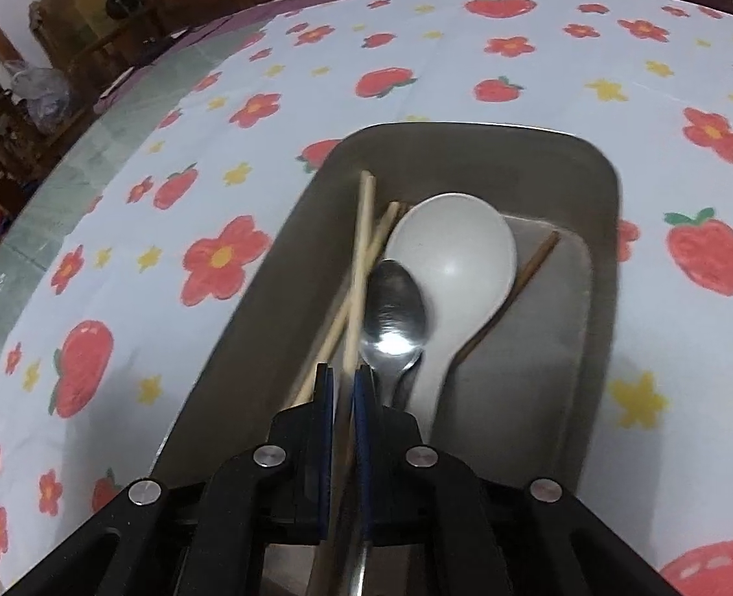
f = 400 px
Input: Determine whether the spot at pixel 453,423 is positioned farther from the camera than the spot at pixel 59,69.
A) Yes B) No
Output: B
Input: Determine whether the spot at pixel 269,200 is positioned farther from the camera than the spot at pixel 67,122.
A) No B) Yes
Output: A
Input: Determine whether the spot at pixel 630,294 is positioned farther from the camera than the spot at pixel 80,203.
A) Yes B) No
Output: B
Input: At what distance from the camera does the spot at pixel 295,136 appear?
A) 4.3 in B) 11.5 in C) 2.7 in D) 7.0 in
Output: B
